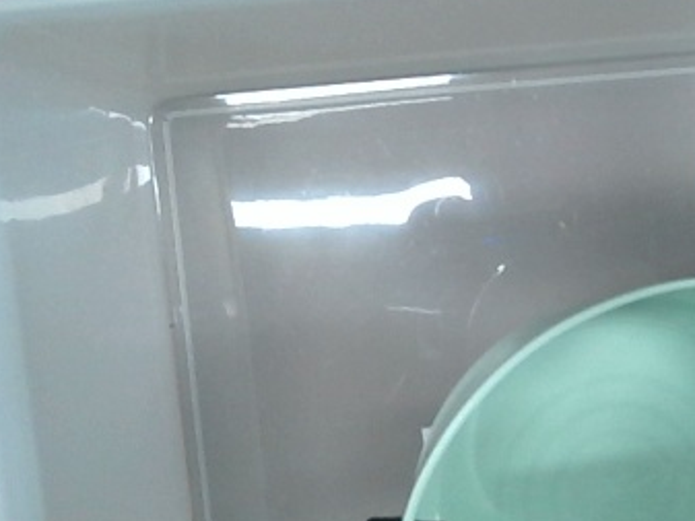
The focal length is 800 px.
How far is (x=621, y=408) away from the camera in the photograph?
0.651 feet

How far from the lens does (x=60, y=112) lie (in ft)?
0.84

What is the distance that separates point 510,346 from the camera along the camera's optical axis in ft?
0.56

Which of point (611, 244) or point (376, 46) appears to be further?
point (611, 244)

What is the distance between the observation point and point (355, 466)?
30.3cm

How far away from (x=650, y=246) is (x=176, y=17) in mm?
174

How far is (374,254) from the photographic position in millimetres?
297

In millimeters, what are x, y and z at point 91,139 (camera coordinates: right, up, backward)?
(-82, 39, -275)

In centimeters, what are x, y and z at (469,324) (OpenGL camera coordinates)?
(4.5, -2.4, -29.2)

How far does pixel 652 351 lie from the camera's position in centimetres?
19.4

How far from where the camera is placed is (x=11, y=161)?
0.23m

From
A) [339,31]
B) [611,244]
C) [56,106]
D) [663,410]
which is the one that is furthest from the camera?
[611,244]

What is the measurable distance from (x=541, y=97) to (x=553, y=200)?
37 mm

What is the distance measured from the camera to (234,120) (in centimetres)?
30.5

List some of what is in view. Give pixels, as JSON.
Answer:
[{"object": "clear tray", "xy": [58, 330]}]

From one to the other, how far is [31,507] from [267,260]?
0.384 ft
